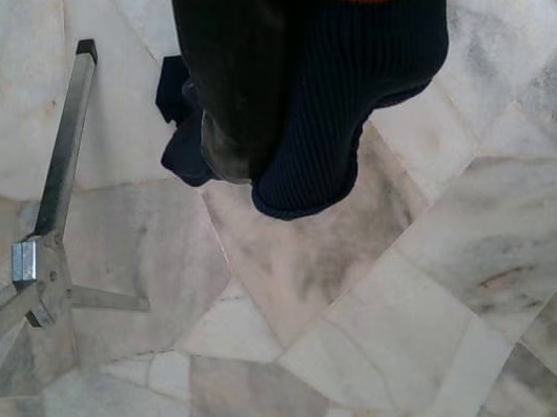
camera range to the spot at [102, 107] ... 59 cm.
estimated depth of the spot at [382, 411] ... 80 cm.
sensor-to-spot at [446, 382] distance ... 81 cm.
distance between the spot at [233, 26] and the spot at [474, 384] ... 91 cm.
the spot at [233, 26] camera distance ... 7 cm.
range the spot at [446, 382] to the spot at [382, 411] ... 13 cm.
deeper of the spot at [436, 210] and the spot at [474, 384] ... The spot at [474, 384].
